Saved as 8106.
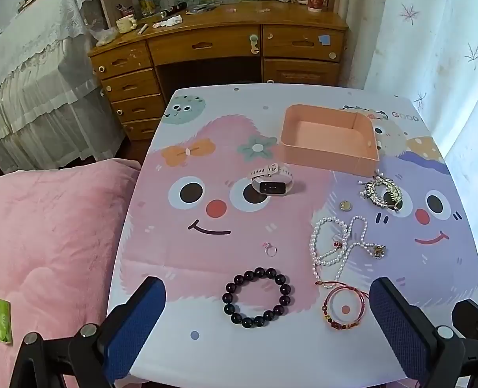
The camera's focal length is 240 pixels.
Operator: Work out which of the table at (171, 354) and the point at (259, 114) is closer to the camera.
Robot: The table at (171, 354).
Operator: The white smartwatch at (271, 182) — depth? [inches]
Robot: 14.7 inches.
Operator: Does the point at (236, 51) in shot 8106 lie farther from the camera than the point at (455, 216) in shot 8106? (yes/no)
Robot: Yes.
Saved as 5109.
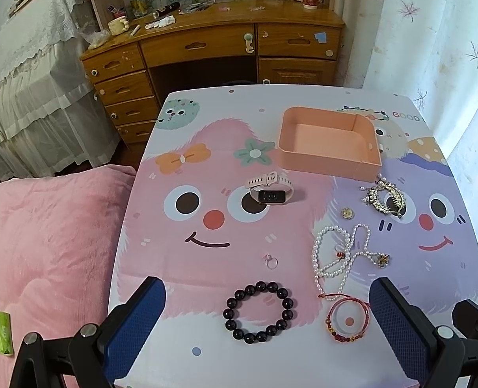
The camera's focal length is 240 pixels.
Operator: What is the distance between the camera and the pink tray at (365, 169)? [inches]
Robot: 14.3 inches.
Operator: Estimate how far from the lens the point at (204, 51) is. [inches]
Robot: 34.7 inches.
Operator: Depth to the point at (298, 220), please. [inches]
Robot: 14.3 inches.
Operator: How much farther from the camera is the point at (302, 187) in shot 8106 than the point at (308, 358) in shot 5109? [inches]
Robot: 5.9 inches.
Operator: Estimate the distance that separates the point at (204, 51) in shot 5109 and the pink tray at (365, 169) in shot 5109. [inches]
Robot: 33.0 inches.
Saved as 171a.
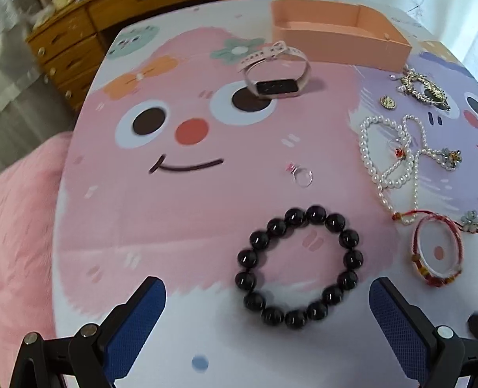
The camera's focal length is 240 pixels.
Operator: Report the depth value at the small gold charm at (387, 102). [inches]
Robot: 8.6 inches.
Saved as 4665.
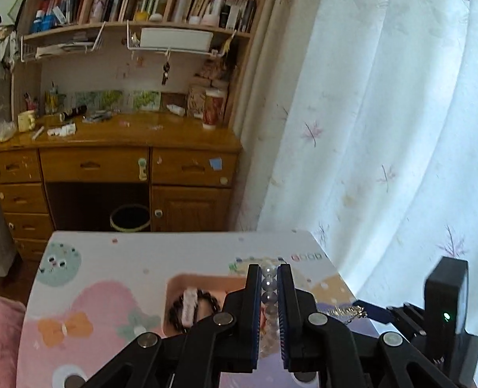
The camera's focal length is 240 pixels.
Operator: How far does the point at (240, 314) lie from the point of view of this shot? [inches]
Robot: 3.1 inches.
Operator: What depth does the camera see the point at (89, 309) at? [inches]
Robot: 12.8 inches.
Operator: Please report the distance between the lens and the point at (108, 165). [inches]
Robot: 32.4 inches.
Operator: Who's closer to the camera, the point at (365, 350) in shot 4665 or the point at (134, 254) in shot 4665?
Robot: The point at (365, 350) in shot 4665.
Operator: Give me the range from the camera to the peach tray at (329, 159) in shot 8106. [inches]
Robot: 15.5 inches.
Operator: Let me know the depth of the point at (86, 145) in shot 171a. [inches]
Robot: 9.7 inches.
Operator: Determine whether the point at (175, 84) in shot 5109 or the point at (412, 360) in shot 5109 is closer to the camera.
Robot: The point at (412, 360) in shot 5109.
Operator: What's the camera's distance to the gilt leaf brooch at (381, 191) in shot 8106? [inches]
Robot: 15.0 inches.
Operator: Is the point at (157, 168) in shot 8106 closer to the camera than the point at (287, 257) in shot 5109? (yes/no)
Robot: No.
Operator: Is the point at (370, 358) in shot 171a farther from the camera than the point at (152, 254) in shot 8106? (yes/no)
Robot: No.
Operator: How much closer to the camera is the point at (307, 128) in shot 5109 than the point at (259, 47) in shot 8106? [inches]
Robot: 16.1 inches.
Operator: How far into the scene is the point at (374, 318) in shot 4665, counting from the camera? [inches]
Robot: 8.8 inches.
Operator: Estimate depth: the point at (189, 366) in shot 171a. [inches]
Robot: 5.6 inches.
